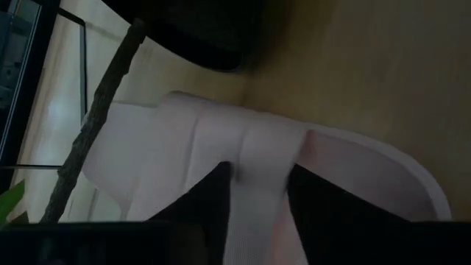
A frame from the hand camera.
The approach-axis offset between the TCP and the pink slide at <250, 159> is 0.7 centimetres.
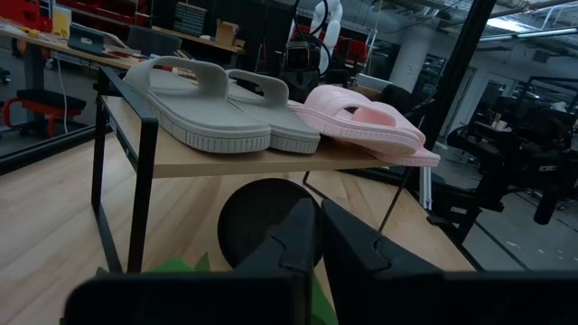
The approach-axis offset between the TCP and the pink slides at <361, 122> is 21.6 centimetres.
